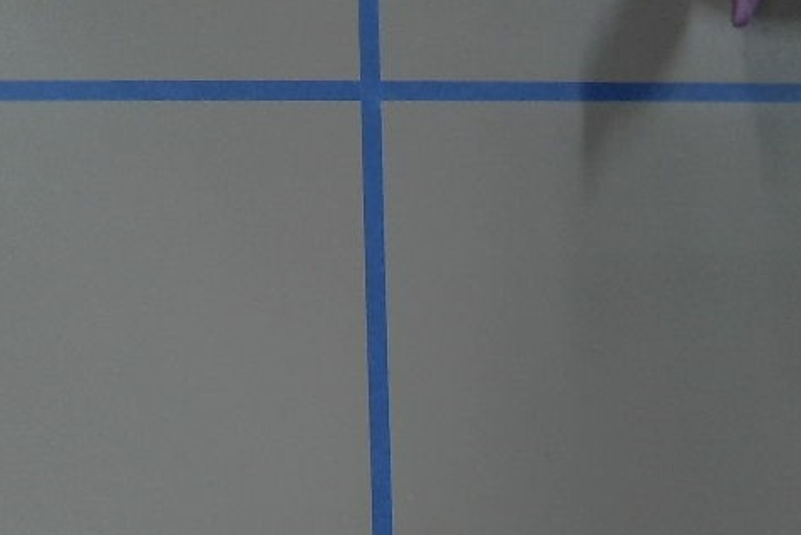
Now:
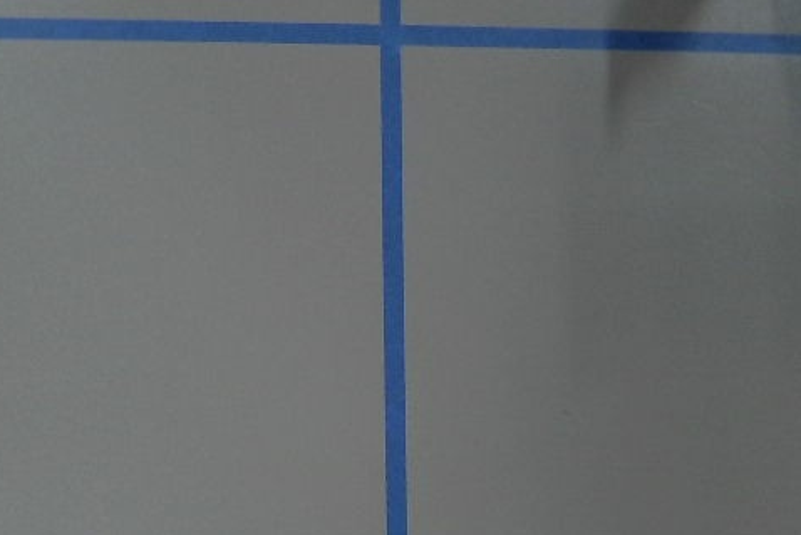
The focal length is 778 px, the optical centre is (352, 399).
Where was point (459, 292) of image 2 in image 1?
[442, 338]
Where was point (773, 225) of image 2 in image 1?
[748, 268]
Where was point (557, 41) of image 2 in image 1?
[533, 93]
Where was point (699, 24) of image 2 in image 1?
[671, 74]
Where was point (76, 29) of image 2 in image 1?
[65, 89]
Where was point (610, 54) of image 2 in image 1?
[585, 105]
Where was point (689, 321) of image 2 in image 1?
[668, 362]
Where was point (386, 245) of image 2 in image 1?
[369, 294]
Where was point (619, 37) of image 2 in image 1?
[593, 89]
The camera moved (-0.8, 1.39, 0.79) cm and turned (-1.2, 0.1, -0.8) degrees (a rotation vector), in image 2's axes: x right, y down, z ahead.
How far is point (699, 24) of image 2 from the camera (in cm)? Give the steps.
Same point in image 1: (671, 74)
Lens distortion: small
Without the rotation = (671, 74) rotated by (1.2, -0.1, 0.8) degrees = (677, 59)
Disparity in y = 59 - 24 = 35 px
Pixels from centre = 59 - 399 = -340 px
Depth = (focal length * move down - pixels from centre * move ahead) / disparity = (778 * 1.39 - (-340) * 0.79) / 35 = (1081.42 - (-268.6)) / 35 = 1350.02 / 35 = 38.6 cm
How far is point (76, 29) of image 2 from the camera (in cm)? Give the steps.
Same point in image 1: (65, 89)
Lens distortion: small
Without the rotation = (65, 89) rotated by (1.2, -0.1, 0.8) degrees = (65, 66)
Disparity in y = 66 - 29 = 37 px
Pixels from centre = 66 - 399 = -333 px
Depth = (focal length * move down - pixels from centre * move ahead) / disparity = (778 * 1.39 - (-333) * 0.79) / 37 = (1081.42 - (-263.07)) / 37 = 1344.49 / 37 = 36.3 cm
